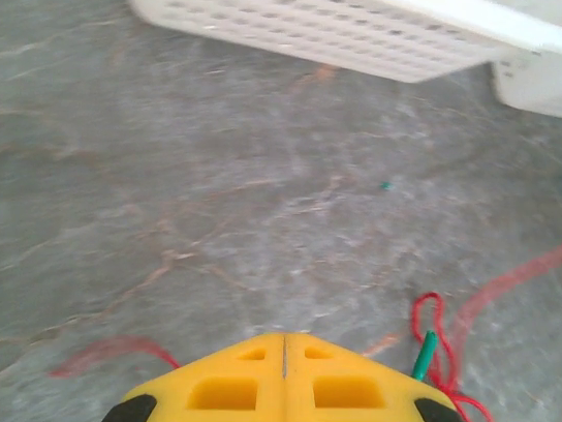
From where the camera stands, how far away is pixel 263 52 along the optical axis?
0.791 feet

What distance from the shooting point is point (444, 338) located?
0.247 metres

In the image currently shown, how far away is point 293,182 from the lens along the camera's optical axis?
22.9cm

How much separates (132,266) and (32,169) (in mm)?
61

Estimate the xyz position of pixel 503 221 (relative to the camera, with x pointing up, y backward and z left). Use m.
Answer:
(-0.008, -0.295, -0.162)

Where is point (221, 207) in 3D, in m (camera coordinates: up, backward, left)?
(0.002, -0.208, 0.030)

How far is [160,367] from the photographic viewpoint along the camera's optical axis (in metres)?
0.179

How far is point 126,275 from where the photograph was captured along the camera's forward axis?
0.182 meters

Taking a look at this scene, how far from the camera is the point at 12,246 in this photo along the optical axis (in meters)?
0.166

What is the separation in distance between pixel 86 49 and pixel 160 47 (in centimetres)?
3.7

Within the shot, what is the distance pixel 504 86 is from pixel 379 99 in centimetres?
11.6

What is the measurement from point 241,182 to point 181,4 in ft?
0.293

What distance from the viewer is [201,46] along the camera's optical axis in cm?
22.4

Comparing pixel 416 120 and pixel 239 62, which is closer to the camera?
pixel 239 62

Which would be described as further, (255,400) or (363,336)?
(363,336)

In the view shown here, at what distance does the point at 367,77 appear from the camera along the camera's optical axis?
0.893 ft

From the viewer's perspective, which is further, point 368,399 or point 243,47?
point 243,47

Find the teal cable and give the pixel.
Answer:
(426,355)
